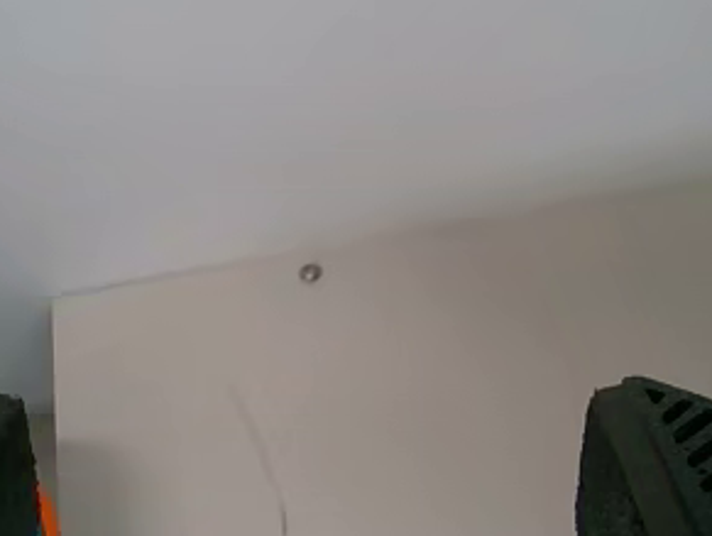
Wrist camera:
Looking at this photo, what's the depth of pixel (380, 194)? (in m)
0.635 m.
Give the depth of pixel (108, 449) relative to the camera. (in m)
0.583 m.
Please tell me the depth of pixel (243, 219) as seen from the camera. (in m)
0.630 m.
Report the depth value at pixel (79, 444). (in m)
0.587 m.
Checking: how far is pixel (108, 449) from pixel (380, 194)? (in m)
0.237 m.
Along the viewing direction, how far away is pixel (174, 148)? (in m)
0.572 m.
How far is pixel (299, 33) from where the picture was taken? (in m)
0.525 m.
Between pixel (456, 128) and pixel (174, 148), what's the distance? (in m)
0.173 m.
